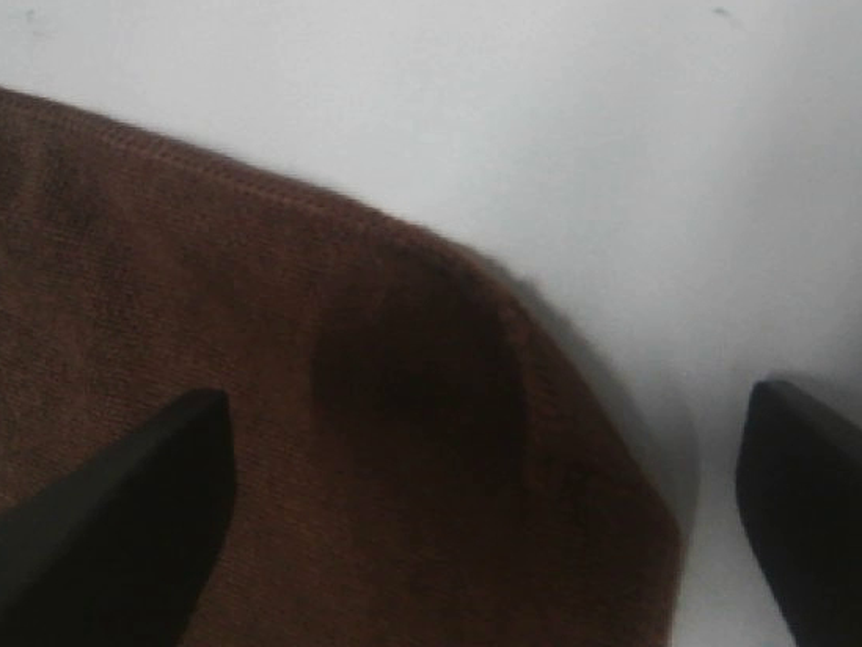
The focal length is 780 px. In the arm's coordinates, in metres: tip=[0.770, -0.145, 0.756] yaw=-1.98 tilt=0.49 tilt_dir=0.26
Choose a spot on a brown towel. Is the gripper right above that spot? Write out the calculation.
Brown towel: at (441, 490)
Going straight down, the gripper lands at: (491, 443)
Offset right in the image ≈ -0.008 m
Offset up in the image ≈ -0.009 m
Image right, in the arm's axes = (cos(yaw), sin(yaw)) = (cos(-1.98), sin(-1.98)) = (-0.398, -0.917)
Image up, in the arm's axes = (-sin(yaw), cos(yaw)) = (0.917, -0.398)
Move = offset right × image right + offset up × image up = -0.008 × (-0.398, -0.917) + (-0.009) × (0.917, -0.398) = (-0.005, 0.011) m
Goal = tip + move = (0.770, -0.145) + (-0.005, 0.011) = (0.765, -0.134) m
Distance to move = √((-0.005)² + 0.011²) = 0.012 m
Lined up (within 0.02 m)? 0.012 < 0.02, so yes
